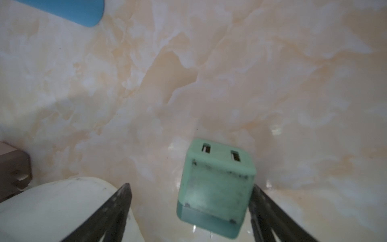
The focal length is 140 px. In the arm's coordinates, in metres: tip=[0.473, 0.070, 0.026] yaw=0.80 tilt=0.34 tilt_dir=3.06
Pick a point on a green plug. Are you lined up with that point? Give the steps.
Green plug: pixel (216, 186)
Spot straight below the gripper: (191, 196)
Gap right in the picture ~ 0.017 m
Gap up in the picture ~ 0.020 m
Picture right, in the arm's axes = (cos(yaw), sin(yaw)) = (cos(0.80), sin(0.80)) = (0.697, 0.717)
Picture up, in the arm's axes = (-sin(yaw), cos(yaw)) = (-0.717, 0.697)
Move = gap right * picture right + gap up * picture up = 0.017 * (0.697, 0.717) + 0.020 * (-0.717, 0.697) = (-0.002, 0.026) m
New position = tip + move = (0.473, 0.070) + (-0.002, 0.026) = (0.471, 0.096) m
Length of the move = sqrt((-0.002)**2 + 0.026**2) = 0.026 m
Lined up (within 0.02 m)? 0.026 >= 0.02, so no
